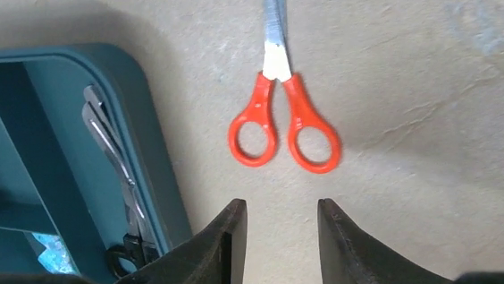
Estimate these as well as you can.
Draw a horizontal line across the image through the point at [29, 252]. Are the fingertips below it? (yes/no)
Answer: No
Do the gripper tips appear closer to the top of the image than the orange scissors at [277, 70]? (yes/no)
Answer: No
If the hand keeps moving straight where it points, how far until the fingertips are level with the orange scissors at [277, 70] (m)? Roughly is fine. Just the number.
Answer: 0.05
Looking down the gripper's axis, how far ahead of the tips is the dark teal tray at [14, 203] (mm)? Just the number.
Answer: 64
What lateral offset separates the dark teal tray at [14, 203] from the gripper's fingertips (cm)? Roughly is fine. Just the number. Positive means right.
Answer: -19
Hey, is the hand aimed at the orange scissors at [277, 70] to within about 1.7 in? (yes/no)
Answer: Yes
